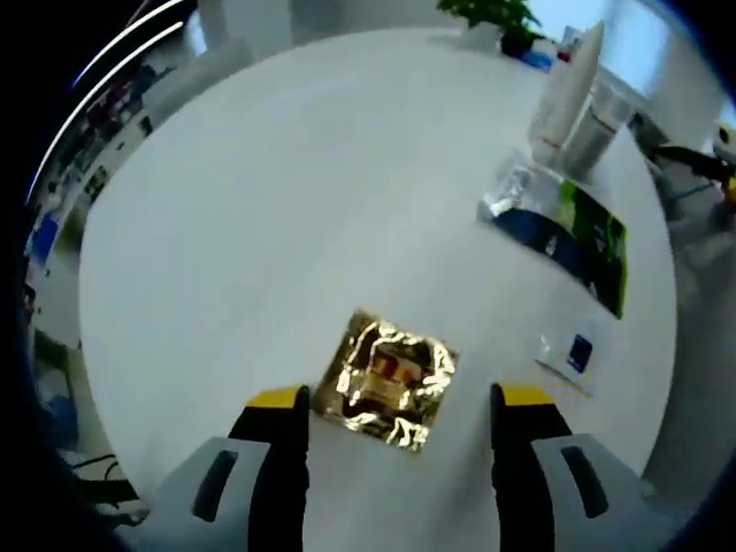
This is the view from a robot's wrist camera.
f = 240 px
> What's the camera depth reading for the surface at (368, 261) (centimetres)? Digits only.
15.2
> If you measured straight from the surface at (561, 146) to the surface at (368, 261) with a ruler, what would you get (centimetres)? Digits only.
22.4
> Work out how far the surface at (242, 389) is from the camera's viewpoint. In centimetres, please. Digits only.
11.7
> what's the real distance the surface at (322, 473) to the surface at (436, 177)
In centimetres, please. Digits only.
22.1
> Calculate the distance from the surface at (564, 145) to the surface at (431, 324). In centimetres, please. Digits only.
22.4
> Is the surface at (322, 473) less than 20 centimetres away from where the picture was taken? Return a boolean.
True
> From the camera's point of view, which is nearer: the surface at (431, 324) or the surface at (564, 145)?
surface at (431, 324)
